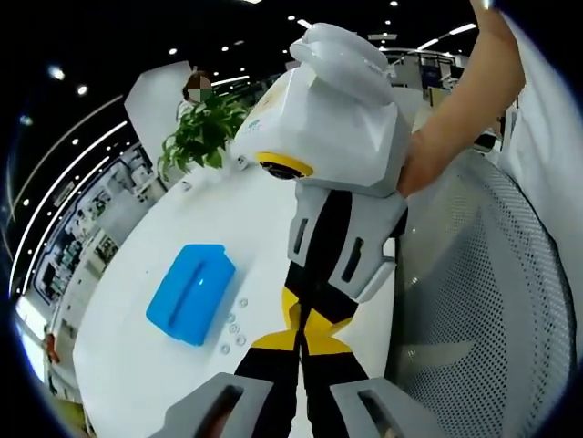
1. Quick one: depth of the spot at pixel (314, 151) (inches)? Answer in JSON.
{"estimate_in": 2.5}
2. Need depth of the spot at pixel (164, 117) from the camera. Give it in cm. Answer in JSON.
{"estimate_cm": 184.2}
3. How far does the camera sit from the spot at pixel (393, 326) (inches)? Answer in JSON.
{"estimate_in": 7.5}
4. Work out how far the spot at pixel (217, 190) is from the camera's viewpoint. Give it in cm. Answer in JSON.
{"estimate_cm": 61.9}
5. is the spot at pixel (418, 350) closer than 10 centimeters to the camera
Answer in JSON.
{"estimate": false}
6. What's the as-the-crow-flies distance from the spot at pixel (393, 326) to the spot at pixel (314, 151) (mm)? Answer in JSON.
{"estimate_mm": 215}
